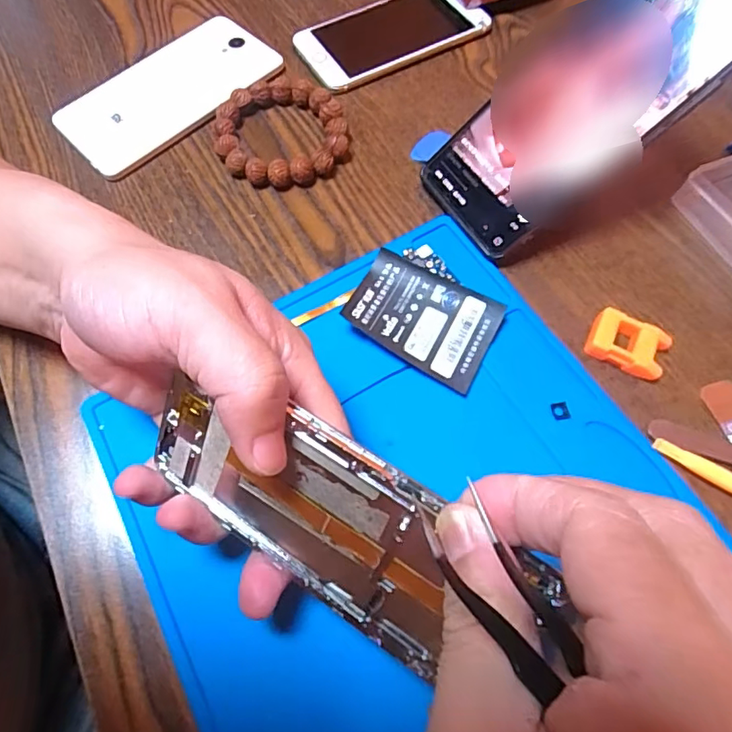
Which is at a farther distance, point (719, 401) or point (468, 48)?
point (468, 48)

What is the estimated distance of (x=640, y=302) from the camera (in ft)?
1.00

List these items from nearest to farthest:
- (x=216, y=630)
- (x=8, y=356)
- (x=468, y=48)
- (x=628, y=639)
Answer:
(x=628, y=639), (x=216, y=630), (x=8, y=356), (x=468, y=48)

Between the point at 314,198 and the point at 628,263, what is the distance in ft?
0.60

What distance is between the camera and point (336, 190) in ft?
1.04

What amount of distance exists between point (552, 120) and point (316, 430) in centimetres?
21.7

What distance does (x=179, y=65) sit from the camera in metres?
0.34

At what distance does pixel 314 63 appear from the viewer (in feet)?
1.15

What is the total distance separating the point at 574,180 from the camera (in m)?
0.28

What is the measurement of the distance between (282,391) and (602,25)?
25.1 cm

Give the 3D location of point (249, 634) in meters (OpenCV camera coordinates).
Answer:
(-0.051, 0.111, 0.233)

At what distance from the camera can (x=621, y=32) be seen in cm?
26.0

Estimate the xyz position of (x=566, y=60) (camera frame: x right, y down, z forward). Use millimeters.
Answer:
(102, -159, 272)

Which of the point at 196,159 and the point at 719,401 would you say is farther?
the point at 196,159

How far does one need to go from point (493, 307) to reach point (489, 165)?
83mm

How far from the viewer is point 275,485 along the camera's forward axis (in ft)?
0.63

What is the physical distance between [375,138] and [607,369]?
0.638 feet

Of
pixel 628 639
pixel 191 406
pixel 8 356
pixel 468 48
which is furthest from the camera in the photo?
pixel 468 48

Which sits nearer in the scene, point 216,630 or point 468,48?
point 216,630

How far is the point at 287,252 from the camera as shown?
0.30 meters

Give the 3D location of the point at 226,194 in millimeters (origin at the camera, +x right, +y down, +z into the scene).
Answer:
(-87, -108, 311)

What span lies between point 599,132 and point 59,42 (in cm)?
38.5

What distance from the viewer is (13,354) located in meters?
0.27
